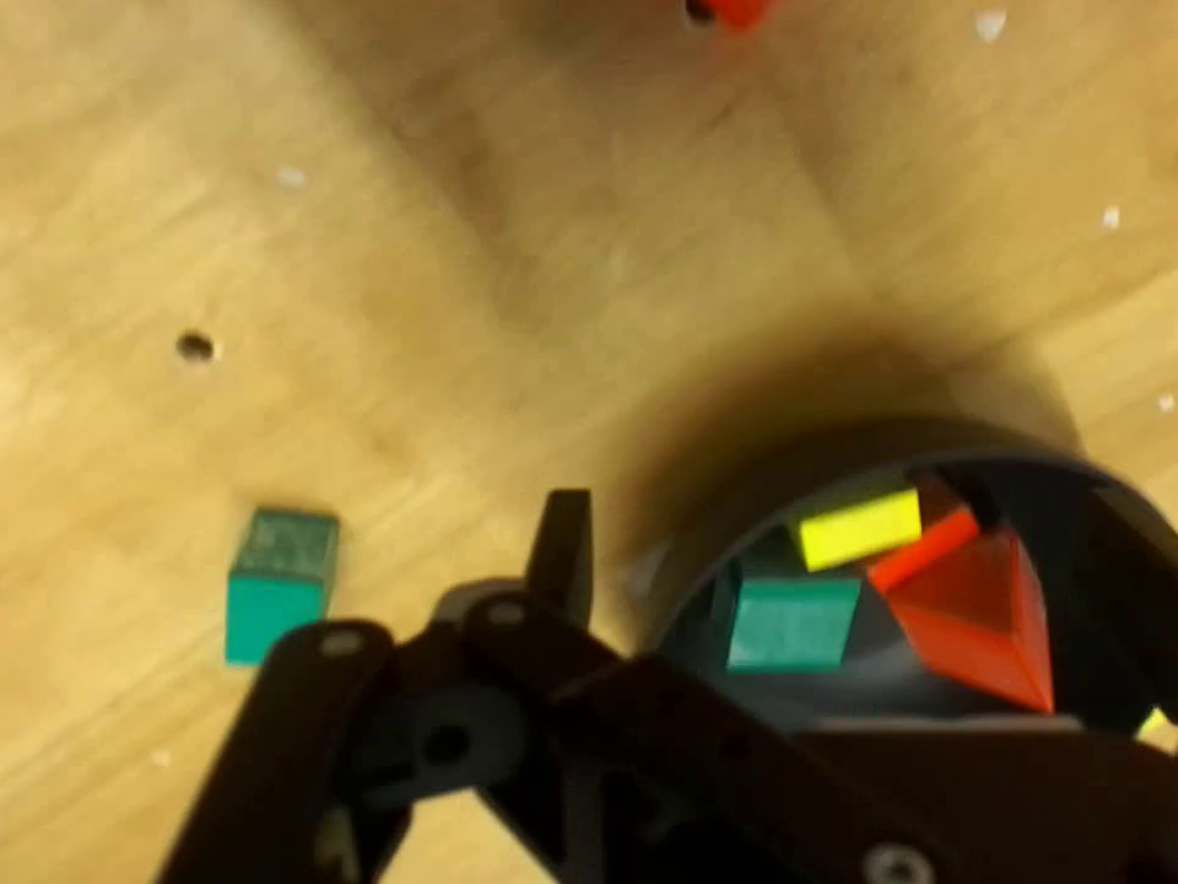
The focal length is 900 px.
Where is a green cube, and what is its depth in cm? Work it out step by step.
Location: (792, 624)
Edges: (733, 621), (852, 621)
Span in pixels = 852 - 733 = 119 px
Real span ≈ 3.9 cm
Depth = focal length * real span / span in pixels = 900 * 3.9 / 119 = 29.5 cm
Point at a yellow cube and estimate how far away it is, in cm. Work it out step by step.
Location: (859, 531)
Edges: (800, 548), (920, 512)
Span in pixels = sqrt((920 - 800)^2 + (548 - 512)^2) = 125 px
Real span ≈ 3.8 cm
Depth = focal length * real span / span in pixels = 900 * 3.8 / 125 = 27.4 cm
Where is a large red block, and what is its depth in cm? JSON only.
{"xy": [981, 620], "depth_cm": 26.8}
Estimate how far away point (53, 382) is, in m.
0.237
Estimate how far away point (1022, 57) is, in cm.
23.9
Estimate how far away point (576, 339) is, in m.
0.257
